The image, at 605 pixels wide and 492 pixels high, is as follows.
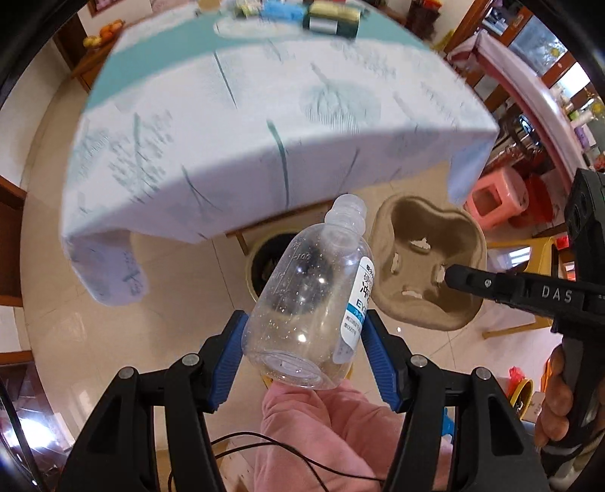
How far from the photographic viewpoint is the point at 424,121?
0.225m

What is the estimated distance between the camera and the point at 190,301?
0.784 metres

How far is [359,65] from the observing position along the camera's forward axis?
0.235m

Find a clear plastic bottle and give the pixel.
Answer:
(314, 303)

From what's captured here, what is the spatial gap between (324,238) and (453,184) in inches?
18.42

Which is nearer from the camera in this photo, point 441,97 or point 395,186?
point 441,97

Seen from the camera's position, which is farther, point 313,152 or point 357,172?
point 357,172

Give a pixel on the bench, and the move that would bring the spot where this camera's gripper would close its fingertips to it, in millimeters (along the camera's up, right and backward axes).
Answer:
(265, 114), offset (177, -36, -70)

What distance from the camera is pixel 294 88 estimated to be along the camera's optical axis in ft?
0.695

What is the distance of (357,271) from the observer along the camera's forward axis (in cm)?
11.1

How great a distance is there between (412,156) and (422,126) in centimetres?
6.1

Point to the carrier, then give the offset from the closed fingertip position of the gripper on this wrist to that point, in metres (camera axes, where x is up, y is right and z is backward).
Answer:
(427, 260), offset (0.030, 0.115, -0.059)

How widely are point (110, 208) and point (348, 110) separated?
26.7cm

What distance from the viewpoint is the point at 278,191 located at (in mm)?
264

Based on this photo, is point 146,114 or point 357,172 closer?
point 146,114

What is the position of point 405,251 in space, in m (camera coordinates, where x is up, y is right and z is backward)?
(0.004, 0.093, -0.193)

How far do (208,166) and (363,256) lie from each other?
6.18 inches

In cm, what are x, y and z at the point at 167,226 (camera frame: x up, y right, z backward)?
(3.3, -15.3, -23.3)

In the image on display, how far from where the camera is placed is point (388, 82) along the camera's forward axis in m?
0.233

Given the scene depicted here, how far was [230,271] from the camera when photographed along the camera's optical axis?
821 mm
